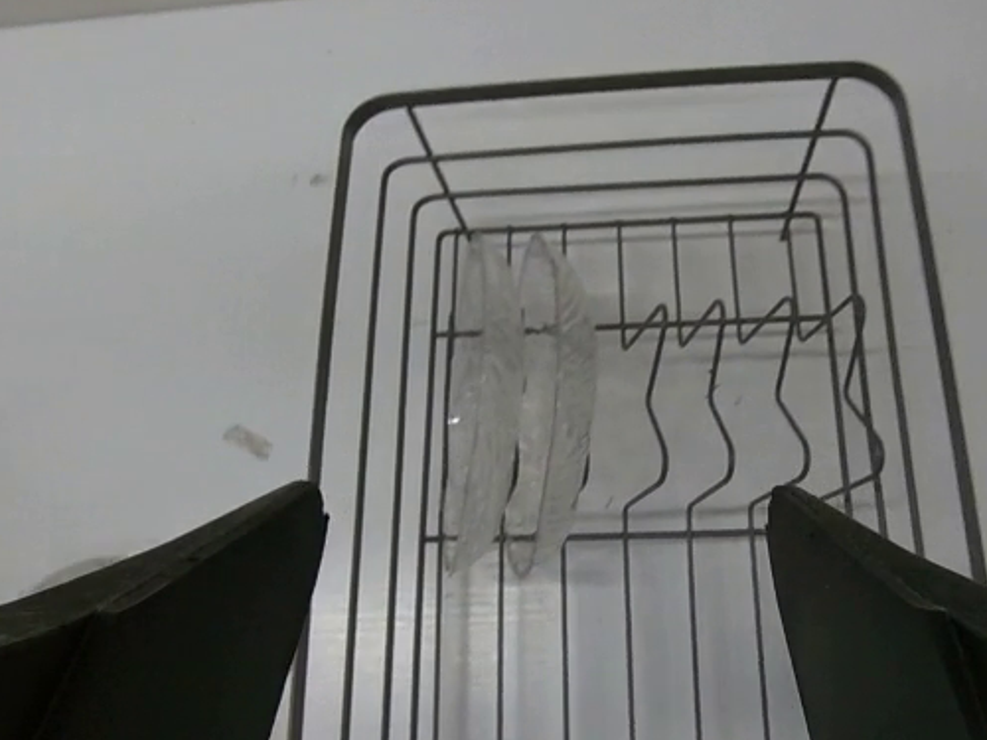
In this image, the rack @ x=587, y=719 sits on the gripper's right.
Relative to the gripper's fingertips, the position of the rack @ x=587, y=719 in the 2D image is lower.
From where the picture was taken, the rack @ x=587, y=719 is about 14 in away.
